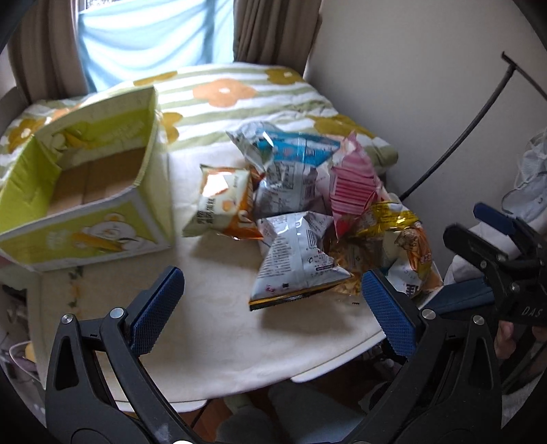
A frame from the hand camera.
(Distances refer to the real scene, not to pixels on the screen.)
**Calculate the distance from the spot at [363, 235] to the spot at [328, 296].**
101 millimeters

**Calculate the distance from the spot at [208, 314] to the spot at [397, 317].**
215 millimeters

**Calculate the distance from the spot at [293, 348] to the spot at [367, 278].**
166 millimeters

